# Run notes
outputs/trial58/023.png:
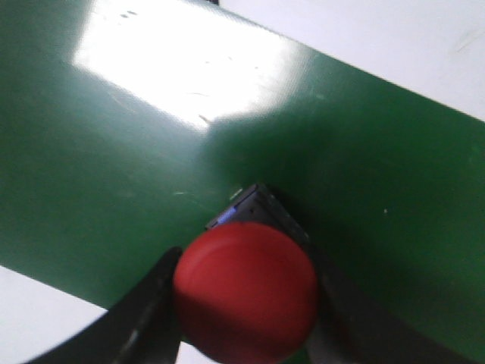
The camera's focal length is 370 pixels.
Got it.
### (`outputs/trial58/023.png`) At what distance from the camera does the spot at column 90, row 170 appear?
171mm

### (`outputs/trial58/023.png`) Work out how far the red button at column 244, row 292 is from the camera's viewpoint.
86mm

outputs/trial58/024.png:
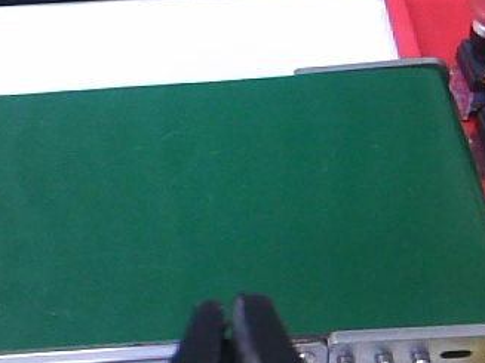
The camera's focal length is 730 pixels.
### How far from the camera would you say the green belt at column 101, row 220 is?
322mm

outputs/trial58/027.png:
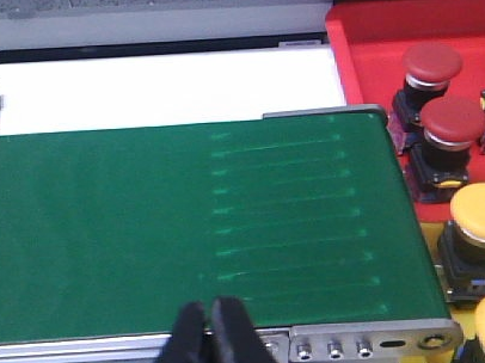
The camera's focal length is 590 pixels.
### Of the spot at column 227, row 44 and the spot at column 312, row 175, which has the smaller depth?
the spot at column 312, row 175

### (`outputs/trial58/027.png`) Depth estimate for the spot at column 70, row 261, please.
306mm

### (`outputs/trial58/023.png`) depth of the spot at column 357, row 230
172mm

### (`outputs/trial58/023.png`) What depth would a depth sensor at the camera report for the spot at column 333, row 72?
164mm

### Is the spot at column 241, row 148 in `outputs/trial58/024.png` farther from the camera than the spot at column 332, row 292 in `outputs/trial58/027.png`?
yes

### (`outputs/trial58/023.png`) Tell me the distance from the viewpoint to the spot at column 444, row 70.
234mm

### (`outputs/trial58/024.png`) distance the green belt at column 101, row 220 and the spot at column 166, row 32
230mm

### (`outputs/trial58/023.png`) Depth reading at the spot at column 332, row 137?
167mm

